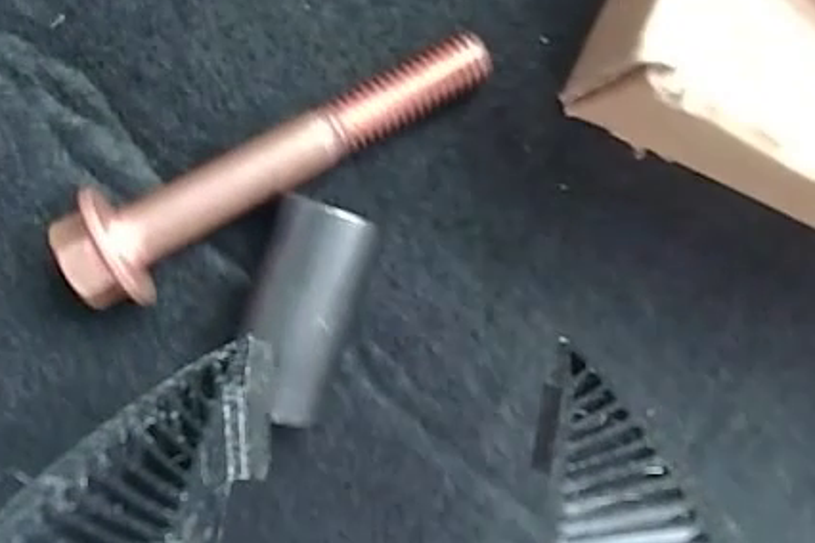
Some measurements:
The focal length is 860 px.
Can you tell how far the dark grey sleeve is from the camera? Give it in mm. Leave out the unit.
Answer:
130
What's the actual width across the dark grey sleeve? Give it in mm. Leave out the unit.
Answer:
15
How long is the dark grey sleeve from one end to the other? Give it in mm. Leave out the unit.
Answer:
31
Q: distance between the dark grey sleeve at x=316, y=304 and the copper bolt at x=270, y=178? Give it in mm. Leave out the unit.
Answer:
22
